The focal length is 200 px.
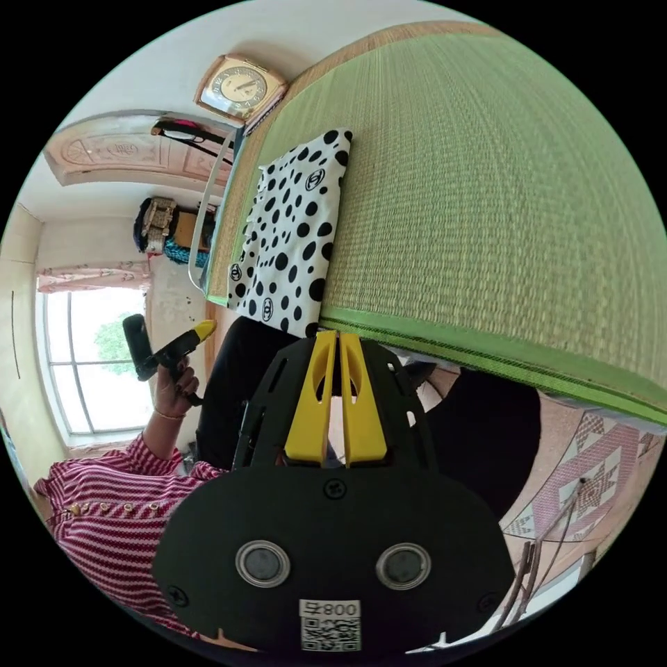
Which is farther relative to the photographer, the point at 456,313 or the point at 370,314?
the point at 370,314

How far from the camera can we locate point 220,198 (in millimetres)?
1536

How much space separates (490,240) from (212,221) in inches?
100.19

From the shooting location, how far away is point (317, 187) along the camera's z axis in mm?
230

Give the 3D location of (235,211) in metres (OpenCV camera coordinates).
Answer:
(-0.379, -0.474, 0.584)

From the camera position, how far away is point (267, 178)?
33.7 centimetres

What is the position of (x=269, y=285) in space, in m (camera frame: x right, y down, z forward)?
(-0.119, -0.092, 0.322)

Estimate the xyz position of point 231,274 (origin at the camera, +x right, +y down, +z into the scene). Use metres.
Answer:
(-0.246, -0.149, 0.405)

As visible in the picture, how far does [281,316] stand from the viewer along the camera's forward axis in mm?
297

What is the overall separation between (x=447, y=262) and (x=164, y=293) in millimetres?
3264

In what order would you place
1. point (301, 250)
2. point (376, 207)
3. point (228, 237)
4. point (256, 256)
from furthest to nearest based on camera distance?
1. point (228, 237)
2. point (256, 256)
3. point (301, 250)
4. point (376, 207)

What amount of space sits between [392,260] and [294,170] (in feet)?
0.87

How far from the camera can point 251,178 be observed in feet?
1.65

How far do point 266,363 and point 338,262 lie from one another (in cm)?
23.2

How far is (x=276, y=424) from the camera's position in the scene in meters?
0.07

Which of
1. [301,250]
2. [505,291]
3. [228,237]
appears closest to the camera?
[505,291]

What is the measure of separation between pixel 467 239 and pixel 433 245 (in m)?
0.03

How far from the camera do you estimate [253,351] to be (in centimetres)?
36.6

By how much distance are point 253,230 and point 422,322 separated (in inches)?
15.44

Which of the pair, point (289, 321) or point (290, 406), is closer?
point (290, 406)

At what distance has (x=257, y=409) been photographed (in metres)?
0.07

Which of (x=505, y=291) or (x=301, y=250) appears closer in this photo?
(x=505, y=291)

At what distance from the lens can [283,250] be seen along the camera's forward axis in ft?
0.99
